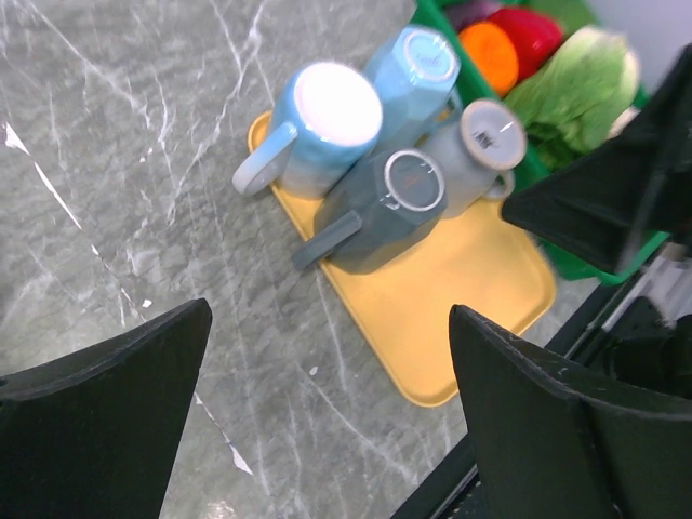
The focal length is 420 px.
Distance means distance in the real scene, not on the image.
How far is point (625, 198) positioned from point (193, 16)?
40.1cm

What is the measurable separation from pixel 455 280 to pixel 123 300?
29.7cm

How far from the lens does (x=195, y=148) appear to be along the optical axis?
1.210ft

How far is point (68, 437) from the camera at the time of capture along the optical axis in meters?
0.076

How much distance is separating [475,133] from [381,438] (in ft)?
0.894

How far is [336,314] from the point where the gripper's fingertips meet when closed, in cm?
22.6

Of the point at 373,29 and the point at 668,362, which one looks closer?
the point at 668,362

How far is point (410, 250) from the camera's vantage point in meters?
0.415

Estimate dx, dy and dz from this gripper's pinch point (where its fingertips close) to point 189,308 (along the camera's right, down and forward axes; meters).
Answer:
(-0.044, -0.003, -0.014)

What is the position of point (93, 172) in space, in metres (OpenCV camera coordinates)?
(-0.201, -0.072, 0.335)

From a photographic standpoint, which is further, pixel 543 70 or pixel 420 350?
pixel 543 70

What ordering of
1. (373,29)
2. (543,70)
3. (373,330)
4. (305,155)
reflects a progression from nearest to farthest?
(305,155) < (373,330) < (543,70) < (373,29)

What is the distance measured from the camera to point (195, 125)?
37.4 centimetres

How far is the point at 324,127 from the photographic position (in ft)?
1.015

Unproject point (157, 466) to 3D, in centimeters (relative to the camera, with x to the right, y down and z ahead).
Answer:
(-5.0, 5.4, 11.1)

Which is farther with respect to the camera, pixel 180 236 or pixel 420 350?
pixel 420 350

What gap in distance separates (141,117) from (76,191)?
3.32 inches

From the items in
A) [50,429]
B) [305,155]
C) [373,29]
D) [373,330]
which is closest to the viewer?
[50,429]

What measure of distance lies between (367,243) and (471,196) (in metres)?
0.135

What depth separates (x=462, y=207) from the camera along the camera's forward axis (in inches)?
16.38

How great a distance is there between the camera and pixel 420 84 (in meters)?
0.329

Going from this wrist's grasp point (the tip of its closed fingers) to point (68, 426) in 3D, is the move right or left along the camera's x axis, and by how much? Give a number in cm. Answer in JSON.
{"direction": "left", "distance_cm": 4.4}

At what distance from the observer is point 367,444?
0.354 m

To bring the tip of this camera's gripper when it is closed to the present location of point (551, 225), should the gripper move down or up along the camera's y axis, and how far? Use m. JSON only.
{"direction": "up", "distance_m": 0.038}

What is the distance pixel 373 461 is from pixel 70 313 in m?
0.262

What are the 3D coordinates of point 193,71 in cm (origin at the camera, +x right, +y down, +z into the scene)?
(-14.0, -17.5, 38.7)

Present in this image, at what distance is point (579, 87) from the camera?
15.96 inches
